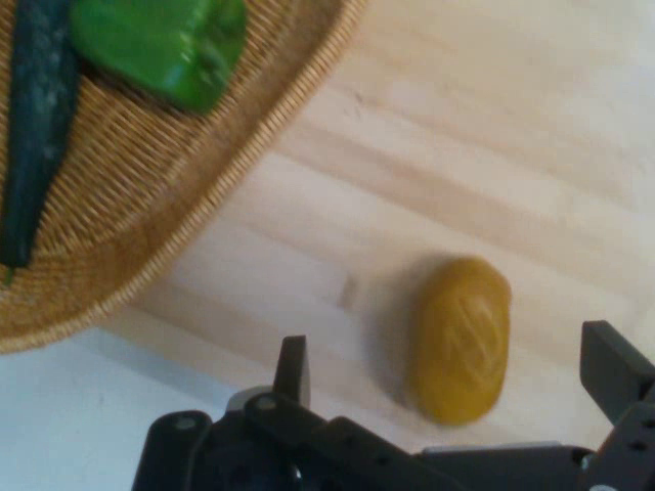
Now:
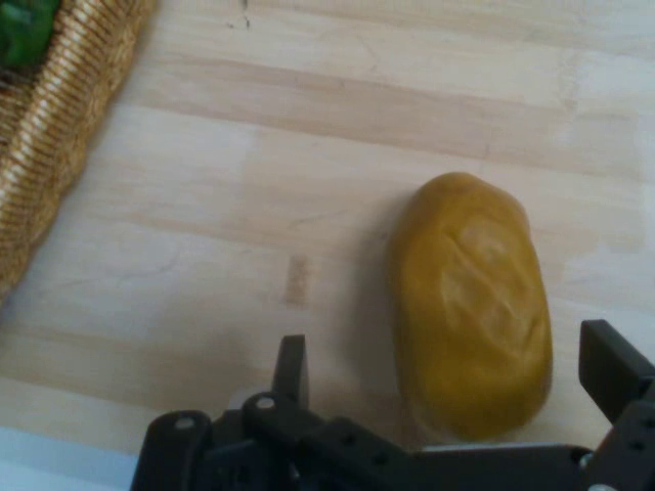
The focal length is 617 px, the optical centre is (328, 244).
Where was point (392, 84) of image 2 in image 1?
[446, 179]
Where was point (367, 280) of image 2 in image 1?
[396, 305]
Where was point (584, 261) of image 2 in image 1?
[541, 329]
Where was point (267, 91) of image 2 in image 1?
[360, 162]
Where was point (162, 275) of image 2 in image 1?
[260, 267]
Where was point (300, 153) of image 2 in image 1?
[372, 209]
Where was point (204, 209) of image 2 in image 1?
[298, 230]
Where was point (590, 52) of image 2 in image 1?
[582, 192]
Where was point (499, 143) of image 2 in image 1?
[507, 237]
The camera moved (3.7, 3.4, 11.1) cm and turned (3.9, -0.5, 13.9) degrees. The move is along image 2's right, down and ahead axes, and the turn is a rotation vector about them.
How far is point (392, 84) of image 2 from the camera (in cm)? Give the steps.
Same point in image 1: (446, 179)
Lens distortion: small
Without the rotation = (446, 179) rotated by (-3.9, 0.5, -13.9) degrees = (437, 194)
Disparity in y = 194 − 84 = 110 px
Pixels from centre = 194 − 244 = -50 px
Depth = (focal length × move down − pixels from centre × move ahead) ÷ disparity = (617 × 3.4 − (-50) × 11.1) ÷ 110 = (2097.8 − (-555)) ÷ 110 = 2652.8 ÷ 110 = 24.1 cm
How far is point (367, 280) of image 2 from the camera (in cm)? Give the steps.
Same point in image 1: (396, 305)
Lens distortion: small
Without the rotation = (396, 305) rotated by (-3.9, 0.5, -13.9) degrees = (420, 328)
Disparity in x = 420 − 367 = 53 px
Pixels from centre = 420 − 328 = 92 px
Depth = (focal length × move right − pixels from centre × move ahead) ÷ disparity = (617 × 3.7 − 92 × 11.1) ÷ 53 = (2282.9 − 1021.2) ÷ 53 = 1261.7 ÷ 53 = 23.8 cm
